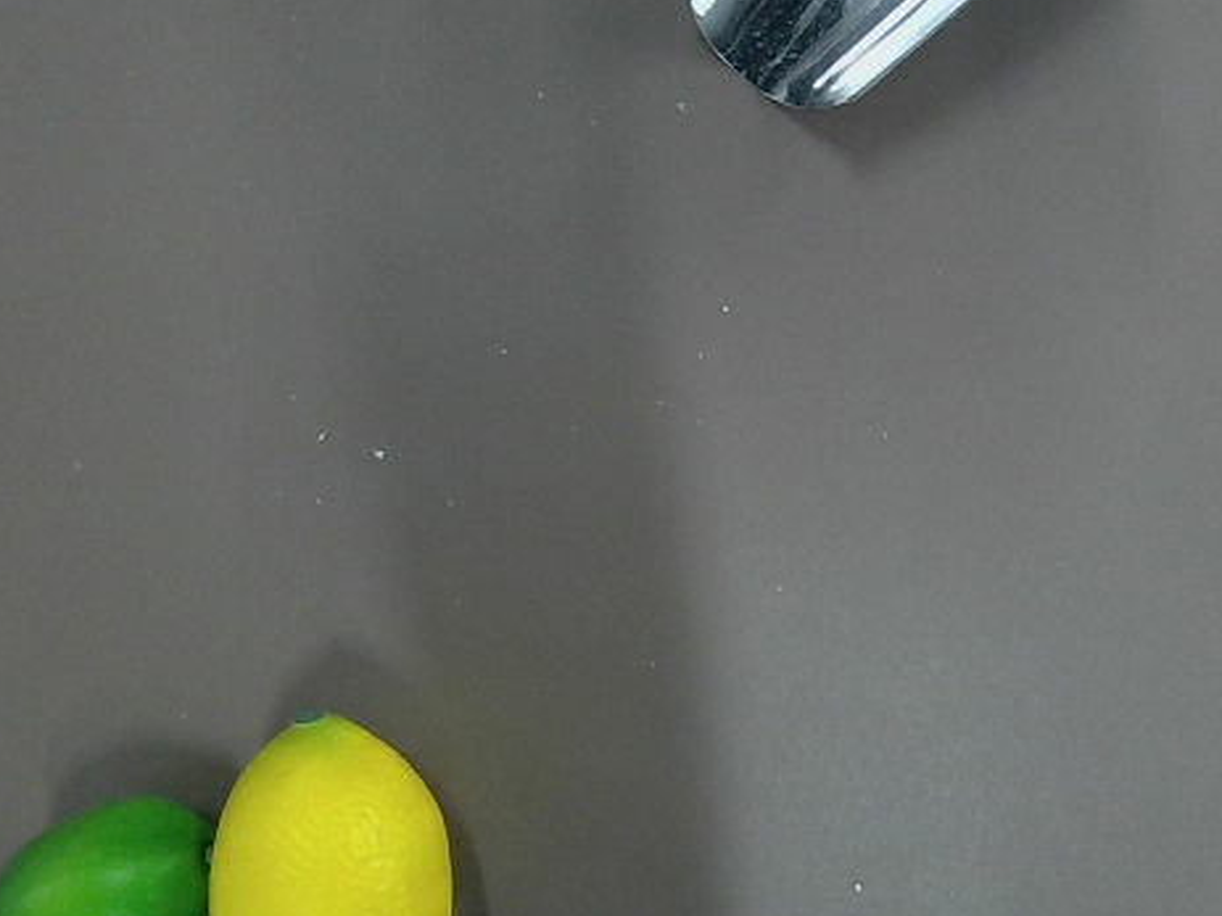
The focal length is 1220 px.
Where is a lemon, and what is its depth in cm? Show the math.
Location: (328, 880)
Opposite edges: (215, 852), (447, 852)
Size in the image = 447 − 215 = 232 px
Real size ≈ 6.3 cm
Depth = focal length × real size / size in the image = 1220 × 6.3 / 232 = 33.1 cm
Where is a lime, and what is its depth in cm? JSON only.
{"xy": [101, 901], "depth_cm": 34.9}
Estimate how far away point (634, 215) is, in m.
0.379
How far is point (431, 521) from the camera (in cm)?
38.7
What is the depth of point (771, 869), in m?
0.381
